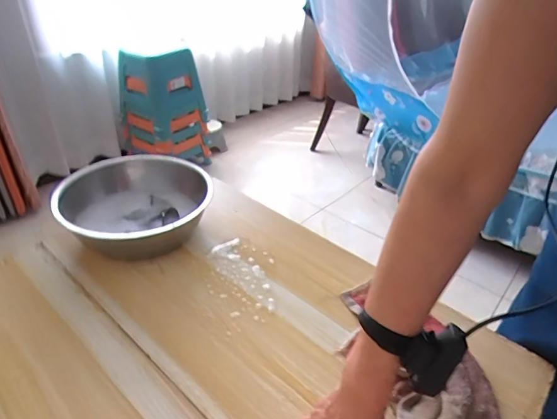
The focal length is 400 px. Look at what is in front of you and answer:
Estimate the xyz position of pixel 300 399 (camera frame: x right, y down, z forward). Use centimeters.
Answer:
(2.8, 24.3, 51.9)

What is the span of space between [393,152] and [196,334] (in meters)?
1.25

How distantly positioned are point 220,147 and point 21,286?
1728mm

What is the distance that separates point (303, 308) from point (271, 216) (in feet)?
0.93

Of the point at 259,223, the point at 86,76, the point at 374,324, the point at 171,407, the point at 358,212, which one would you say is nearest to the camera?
the point at 374,324

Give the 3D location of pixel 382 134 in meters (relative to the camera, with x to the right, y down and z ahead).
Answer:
(0.421, -0.303, 1.641)

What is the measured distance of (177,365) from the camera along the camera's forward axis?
0.56 metres

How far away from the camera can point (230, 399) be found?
0.52 meters

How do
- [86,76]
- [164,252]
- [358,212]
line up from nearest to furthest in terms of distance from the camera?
[164,252] → [358,212] → [86,76]

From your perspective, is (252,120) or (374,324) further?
(252,120)

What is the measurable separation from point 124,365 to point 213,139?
1799 millimetres

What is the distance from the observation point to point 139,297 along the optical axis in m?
0.65

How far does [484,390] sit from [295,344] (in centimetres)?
25.5

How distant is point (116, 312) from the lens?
2.060 feet

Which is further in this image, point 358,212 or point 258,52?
point 258,52

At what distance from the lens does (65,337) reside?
0.59 meters

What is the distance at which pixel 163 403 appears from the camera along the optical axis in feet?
1.68

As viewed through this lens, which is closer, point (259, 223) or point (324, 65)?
point (259, 223)

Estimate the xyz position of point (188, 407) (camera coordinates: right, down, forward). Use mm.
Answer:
(-113, 249, 509)

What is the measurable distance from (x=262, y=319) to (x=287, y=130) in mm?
2005

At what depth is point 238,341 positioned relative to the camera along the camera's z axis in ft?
1.94

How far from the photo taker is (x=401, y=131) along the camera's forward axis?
159.5cm

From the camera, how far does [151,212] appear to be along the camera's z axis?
2.678ft
